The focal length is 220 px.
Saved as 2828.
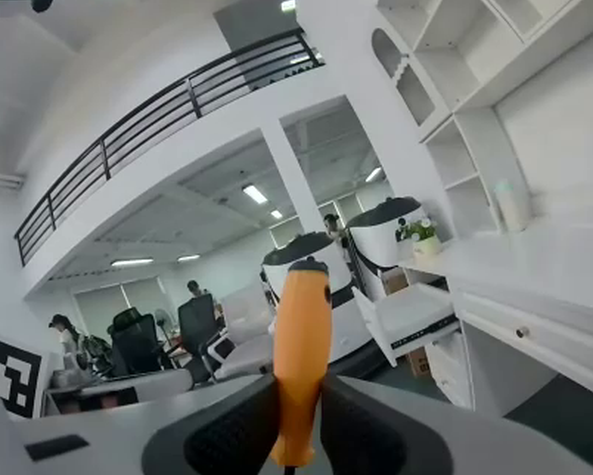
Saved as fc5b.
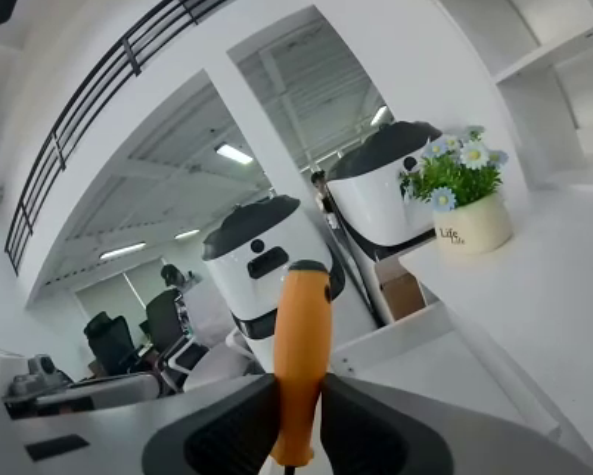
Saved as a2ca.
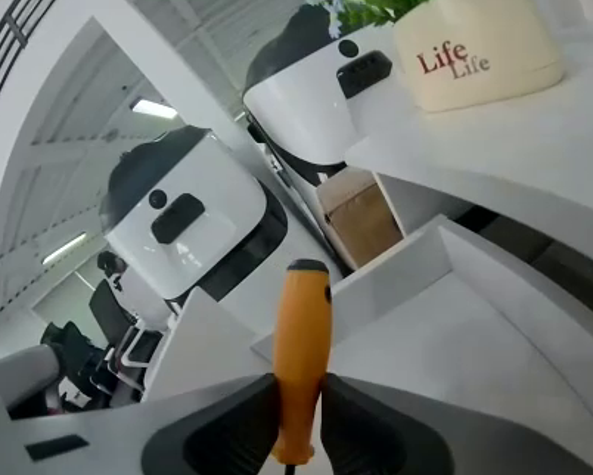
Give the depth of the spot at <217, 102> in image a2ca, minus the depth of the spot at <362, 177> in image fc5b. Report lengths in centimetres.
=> 36 centimetres
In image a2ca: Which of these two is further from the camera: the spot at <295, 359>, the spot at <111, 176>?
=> The spot at <111, 176>
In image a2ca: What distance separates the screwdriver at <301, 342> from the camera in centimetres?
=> About 9 centimetres
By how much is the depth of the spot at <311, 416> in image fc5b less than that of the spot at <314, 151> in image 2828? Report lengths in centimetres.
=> 376 centimetres
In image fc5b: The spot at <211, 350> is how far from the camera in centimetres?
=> About 138 centimetres
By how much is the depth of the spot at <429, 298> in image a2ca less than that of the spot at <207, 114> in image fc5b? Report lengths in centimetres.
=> 219 centimetres
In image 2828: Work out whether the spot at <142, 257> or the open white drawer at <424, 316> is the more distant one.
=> The spot at <142, 257>
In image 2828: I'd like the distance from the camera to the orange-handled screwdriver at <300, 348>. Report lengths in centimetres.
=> About 9 centimetres
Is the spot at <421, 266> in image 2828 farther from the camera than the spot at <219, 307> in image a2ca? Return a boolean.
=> True
